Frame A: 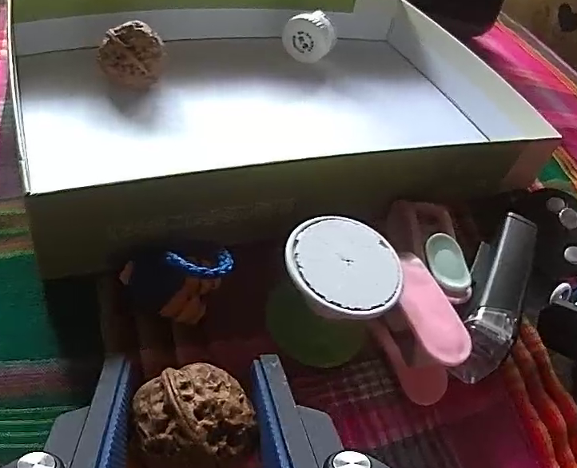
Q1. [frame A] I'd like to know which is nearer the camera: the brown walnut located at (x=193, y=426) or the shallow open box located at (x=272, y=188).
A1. brown walnut

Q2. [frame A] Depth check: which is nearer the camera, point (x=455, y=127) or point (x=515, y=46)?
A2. point (x=455, y=127)

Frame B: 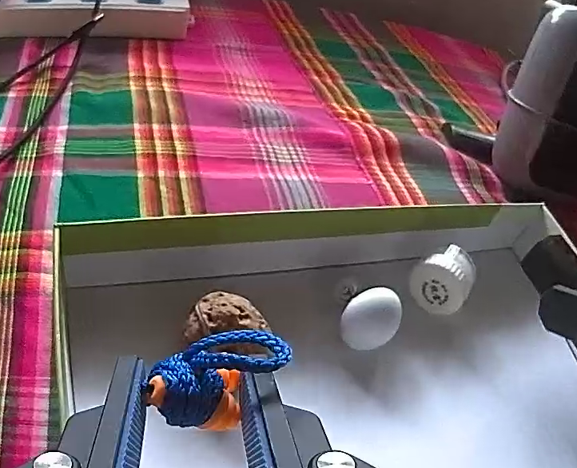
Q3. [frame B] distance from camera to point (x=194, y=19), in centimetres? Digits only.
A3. 37.8

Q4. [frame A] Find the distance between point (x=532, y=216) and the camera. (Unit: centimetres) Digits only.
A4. 20.9

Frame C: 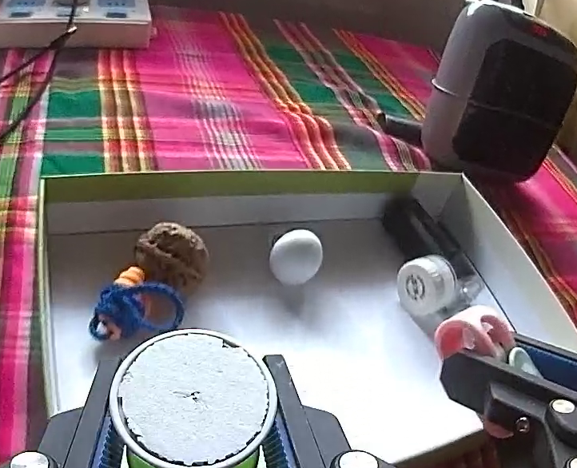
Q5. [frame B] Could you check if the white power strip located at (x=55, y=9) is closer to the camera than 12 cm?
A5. no

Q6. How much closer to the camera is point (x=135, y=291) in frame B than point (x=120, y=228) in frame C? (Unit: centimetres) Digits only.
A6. 4.3

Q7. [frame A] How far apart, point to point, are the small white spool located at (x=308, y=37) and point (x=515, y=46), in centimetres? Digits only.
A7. 29.5

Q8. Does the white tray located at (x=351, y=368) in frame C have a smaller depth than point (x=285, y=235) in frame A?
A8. no

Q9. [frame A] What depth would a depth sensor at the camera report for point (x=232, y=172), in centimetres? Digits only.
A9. 13.8

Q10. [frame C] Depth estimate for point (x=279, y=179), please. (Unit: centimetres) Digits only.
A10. 24.1

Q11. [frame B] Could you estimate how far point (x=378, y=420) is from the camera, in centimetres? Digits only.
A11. 17.2

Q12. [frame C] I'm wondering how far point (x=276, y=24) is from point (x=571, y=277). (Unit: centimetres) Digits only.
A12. 39.1

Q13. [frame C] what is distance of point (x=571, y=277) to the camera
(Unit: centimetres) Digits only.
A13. 32.2

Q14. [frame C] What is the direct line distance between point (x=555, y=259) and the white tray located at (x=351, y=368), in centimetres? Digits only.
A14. 21.6

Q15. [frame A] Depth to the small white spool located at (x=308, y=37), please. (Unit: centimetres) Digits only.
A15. 25.1

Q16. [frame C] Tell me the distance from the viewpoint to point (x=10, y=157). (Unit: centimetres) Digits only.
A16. 24.2

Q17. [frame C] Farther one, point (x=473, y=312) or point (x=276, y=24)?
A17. point (x=276, y=24)

